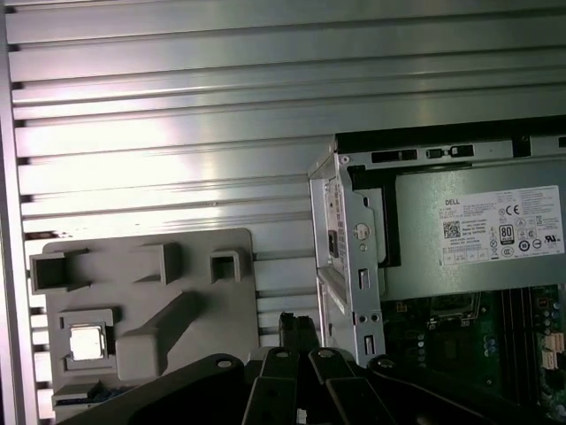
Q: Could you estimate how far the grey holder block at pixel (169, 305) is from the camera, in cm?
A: 30.9 cm
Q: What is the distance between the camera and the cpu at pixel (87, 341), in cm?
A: 35.0 cm
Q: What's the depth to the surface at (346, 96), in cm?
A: 36.8 cm
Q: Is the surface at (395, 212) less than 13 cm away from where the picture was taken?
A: no
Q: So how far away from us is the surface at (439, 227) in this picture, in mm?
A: 214 mm
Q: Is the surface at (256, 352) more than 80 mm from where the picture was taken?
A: yes
